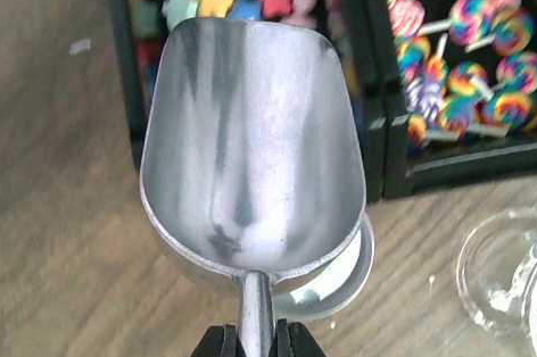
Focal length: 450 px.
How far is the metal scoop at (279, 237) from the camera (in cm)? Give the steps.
Actual span ≈ 4.6 cm
Edges: (162, 237), (353, 237)
Span in the image = 353 - 162 = 191 px
Depth = focal length × actual span / span in the image = 450 × 4.6 / 191 = 10.8 cm
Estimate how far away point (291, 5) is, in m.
0.27
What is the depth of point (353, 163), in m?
0.12
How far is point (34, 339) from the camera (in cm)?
30.3
